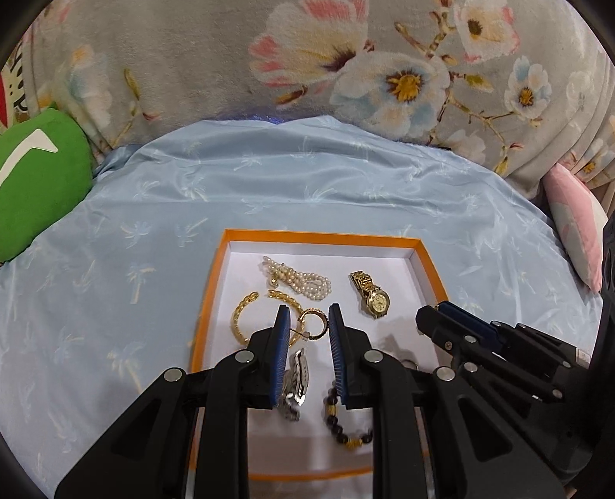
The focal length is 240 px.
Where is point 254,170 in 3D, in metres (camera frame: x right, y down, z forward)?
(-0.076, -0.113, 0.325)

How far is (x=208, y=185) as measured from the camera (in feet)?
1.026

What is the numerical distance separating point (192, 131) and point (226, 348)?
33.6 cm

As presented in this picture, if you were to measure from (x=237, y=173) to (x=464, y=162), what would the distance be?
471mm

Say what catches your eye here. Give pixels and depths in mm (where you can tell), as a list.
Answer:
- gold hoop earring (314, 325)
- orange tray (204, 319): 160 mm

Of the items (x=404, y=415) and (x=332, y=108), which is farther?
(x=332, y=108)

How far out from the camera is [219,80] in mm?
297

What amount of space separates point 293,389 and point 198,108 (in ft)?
1.408

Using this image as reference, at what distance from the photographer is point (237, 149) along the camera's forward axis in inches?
12.85

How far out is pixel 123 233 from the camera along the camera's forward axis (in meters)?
0.240

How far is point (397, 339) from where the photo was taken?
190 millimetres

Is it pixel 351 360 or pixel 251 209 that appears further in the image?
pixel 251 209

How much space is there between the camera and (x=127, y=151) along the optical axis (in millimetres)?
346

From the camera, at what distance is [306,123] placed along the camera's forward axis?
0.327 m

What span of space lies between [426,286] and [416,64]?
35.3 cm

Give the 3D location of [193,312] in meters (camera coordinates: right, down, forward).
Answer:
(-0.101, 0.056, 0.190)

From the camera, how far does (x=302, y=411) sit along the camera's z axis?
14.3 centimetres

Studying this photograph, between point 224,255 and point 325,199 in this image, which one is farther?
point 325,199
